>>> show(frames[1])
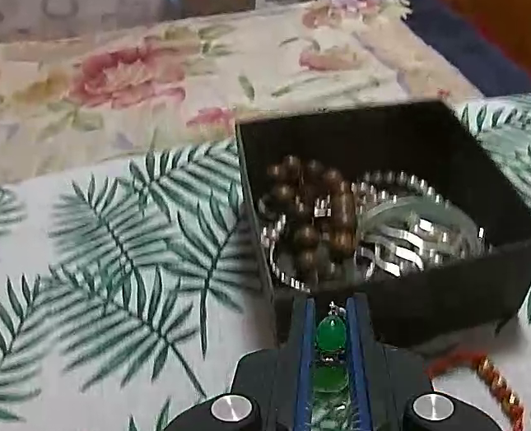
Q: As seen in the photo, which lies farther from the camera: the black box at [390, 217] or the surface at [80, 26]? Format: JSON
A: {"result": "surface at [80, 26]"}
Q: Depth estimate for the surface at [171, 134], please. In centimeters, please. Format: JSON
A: {"result_cm": 89.2}
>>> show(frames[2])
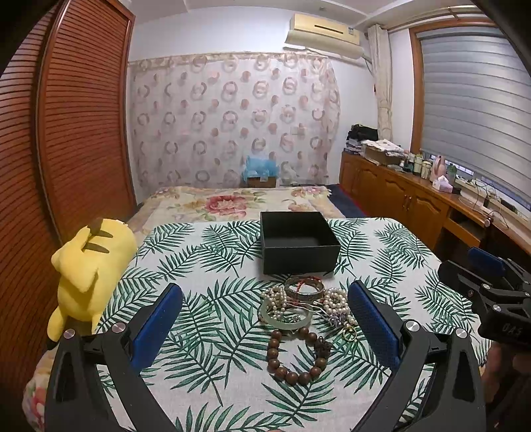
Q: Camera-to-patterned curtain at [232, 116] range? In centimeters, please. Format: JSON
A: {"result_cm": 188.3}
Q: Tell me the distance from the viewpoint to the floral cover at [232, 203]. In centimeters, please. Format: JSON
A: {"result_cm": 130.7}
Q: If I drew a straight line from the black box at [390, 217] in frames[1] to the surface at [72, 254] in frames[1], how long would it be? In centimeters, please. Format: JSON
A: {"result_cm": 18.8}
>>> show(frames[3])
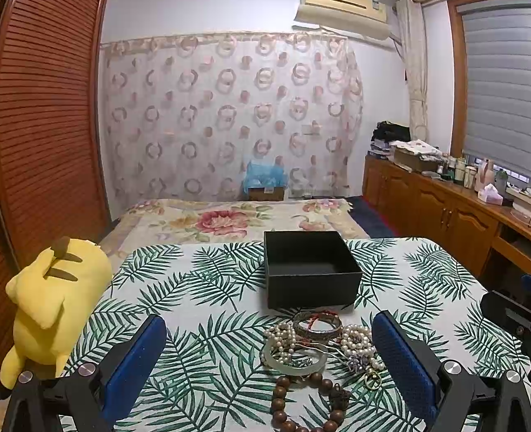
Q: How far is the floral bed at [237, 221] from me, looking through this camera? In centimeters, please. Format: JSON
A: {"result_cm": 131.6}
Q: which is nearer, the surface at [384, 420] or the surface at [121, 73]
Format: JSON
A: {"result": "surface at [384, 420]"}
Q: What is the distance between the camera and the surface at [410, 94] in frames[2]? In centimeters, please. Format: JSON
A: {"result_cm": 135.2}
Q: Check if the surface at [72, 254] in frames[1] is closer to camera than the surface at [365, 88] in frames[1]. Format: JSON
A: {"result": true}
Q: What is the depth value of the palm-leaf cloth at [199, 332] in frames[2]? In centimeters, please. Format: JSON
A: {"result_cm": 23.4}
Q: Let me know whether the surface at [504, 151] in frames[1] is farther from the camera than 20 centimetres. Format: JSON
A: {"result": true}
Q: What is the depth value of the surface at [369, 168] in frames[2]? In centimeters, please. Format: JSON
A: {"result_cm": 177.8}
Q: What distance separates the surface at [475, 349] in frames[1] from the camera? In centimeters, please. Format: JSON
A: {"result_cm": 22.5}
